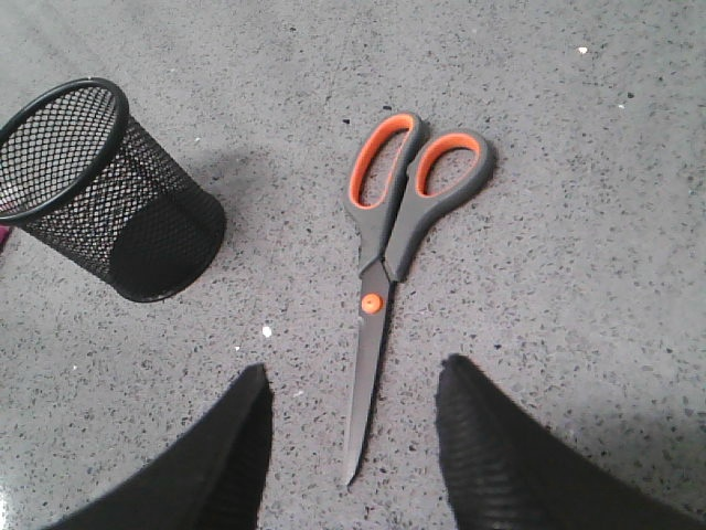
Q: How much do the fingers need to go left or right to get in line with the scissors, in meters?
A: Right: 0.021 metres.
